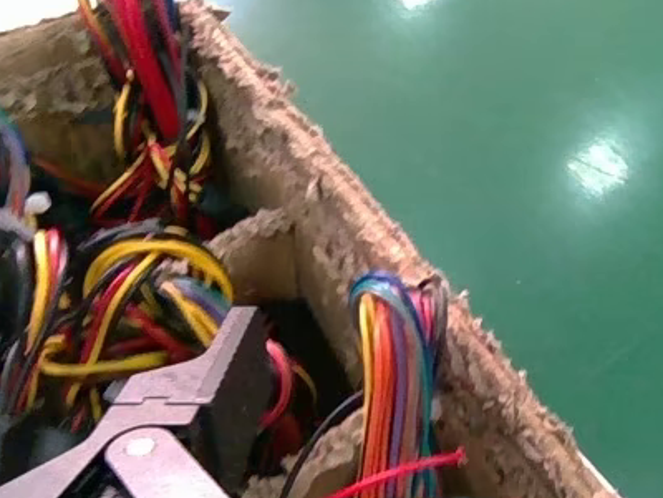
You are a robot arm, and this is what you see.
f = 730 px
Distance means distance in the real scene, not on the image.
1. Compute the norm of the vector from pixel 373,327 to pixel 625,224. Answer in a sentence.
The distance of pixel 373,327 from pixel 625,224 is about 138.0 cm.
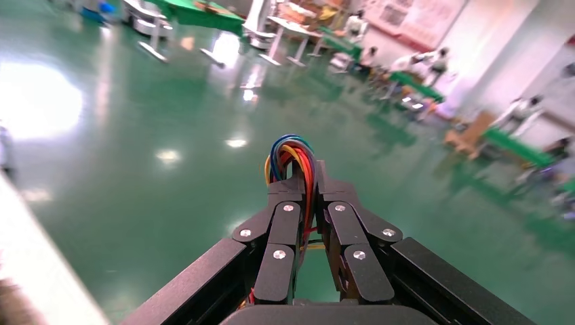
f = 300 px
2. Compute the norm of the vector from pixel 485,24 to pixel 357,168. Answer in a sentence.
The distance of pixel 485,24 from pixel 357,168 is about 389.1 cm.
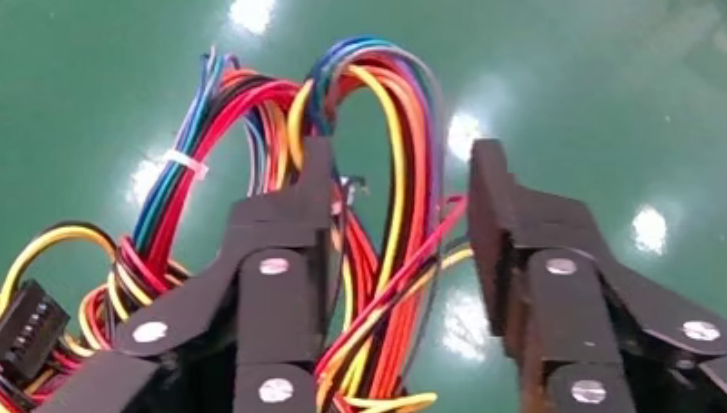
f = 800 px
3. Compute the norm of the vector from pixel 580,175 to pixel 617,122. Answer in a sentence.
The distance of pixel 580,175 from pixel 617,122 is about 41.1 cm.
